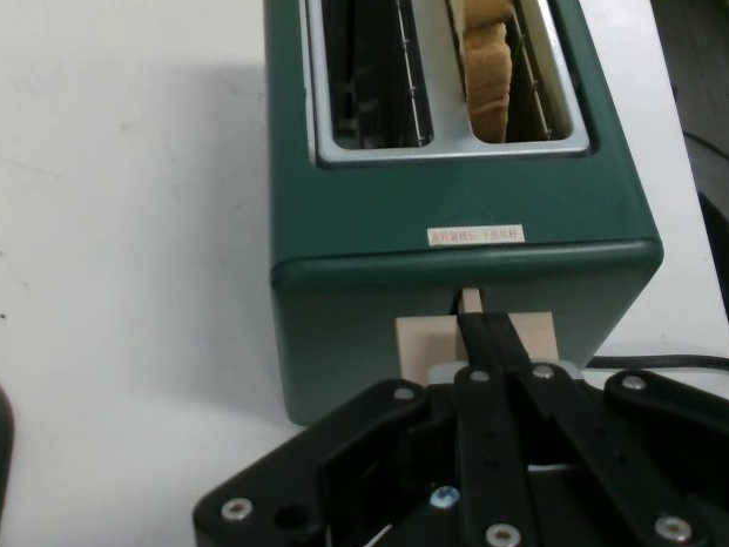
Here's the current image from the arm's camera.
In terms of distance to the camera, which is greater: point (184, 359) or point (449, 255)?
Point (184, 359)
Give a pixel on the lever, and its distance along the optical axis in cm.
(422, 343), 20.7 cm
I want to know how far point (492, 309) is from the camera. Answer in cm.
23.6 cm
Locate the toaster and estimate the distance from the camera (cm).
(463, 201), 22.6 cm
